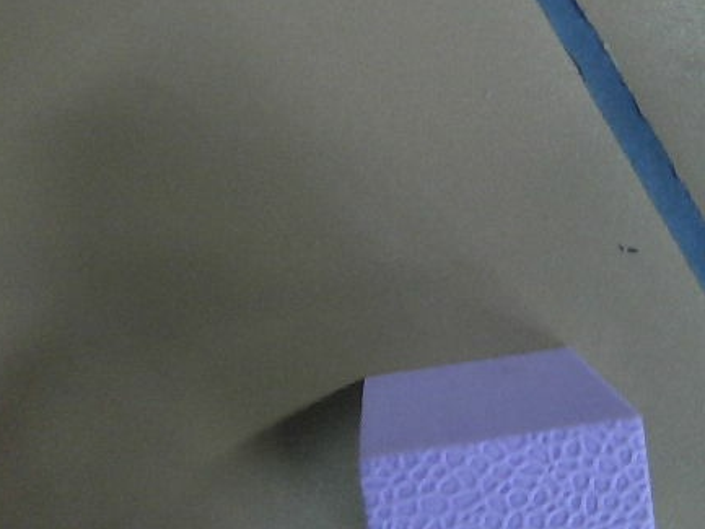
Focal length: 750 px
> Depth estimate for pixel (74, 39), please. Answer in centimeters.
about 21.2 centimeters
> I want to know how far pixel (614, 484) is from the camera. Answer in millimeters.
about 158 millimeters
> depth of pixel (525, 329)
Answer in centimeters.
about 21.4 centimeters
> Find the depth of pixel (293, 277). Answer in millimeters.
about 217 millimeters
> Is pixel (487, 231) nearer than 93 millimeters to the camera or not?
no
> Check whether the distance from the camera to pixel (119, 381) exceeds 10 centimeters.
yes
